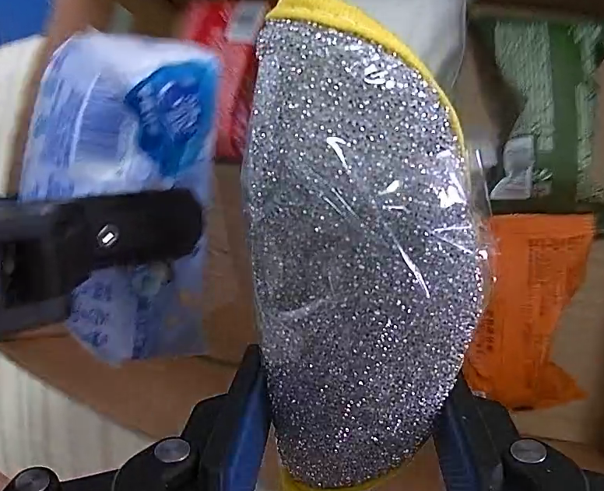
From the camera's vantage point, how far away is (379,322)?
93mm

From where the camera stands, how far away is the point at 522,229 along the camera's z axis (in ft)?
0.625

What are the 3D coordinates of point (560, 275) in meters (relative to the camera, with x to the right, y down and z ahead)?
(0.107, 0.013, 0.180)

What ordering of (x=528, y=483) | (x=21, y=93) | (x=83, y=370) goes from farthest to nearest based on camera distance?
(x=21, y=93), (x=83, y=370), (x=528, y=483)

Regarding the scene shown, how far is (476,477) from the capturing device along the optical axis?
0.073 metres

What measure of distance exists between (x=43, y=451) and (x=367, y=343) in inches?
16.22

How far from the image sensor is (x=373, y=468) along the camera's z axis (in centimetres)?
10.7

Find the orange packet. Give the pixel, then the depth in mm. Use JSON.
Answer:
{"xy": [524, 315], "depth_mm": 185}

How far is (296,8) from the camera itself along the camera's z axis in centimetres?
8.9

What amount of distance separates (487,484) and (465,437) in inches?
0.54

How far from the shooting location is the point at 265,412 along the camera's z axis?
105 millimetres

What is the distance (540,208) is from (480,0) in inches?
4.87

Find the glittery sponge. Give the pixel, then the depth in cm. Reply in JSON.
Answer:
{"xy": [360, 237], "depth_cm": 9.0}

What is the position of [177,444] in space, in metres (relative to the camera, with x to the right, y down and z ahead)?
(-0.023, 0.037, 0.081)

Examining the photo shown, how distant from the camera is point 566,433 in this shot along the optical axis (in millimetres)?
205

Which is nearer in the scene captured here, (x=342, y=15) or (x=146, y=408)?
(x=342, y=15)

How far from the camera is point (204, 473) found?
7.5 centimetres

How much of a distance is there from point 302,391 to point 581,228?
144 mm

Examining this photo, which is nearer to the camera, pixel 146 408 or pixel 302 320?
pixel 302 320
